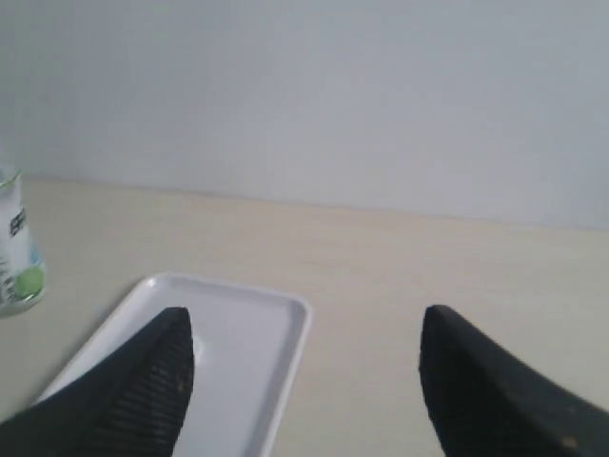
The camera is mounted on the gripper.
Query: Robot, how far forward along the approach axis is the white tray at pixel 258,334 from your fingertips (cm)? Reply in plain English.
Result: Looking down the gripper's axis, the fingertips are behind the white tray at pixel 258,334 by 29.3 centimetres.
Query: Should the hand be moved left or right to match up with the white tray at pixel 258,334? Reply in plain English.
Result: In this image, the white tray at pixel 258,334 sits on the gripper's left.
